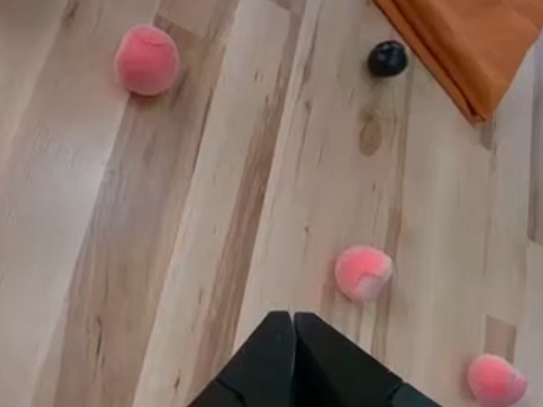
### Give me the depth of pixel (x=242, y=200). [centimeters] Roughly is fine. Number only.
30

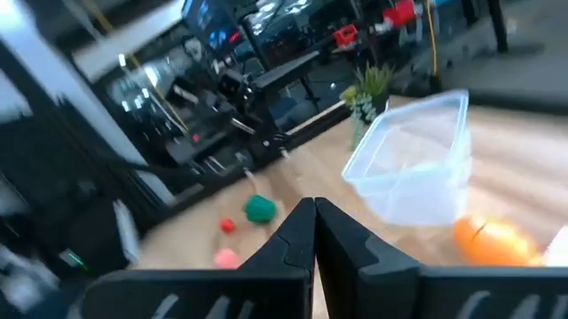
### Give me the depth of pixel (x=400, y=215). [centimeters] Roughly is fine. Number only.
32

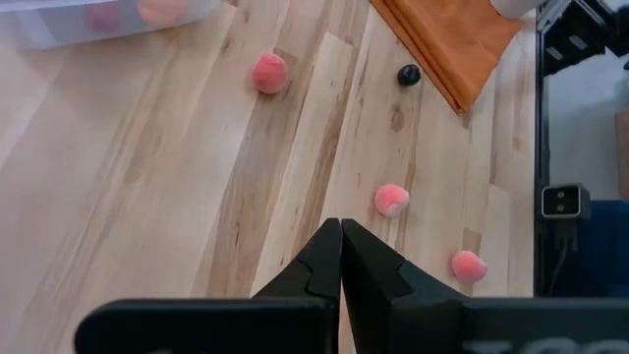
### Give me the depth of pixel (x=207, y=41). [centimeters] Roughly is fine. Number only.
27

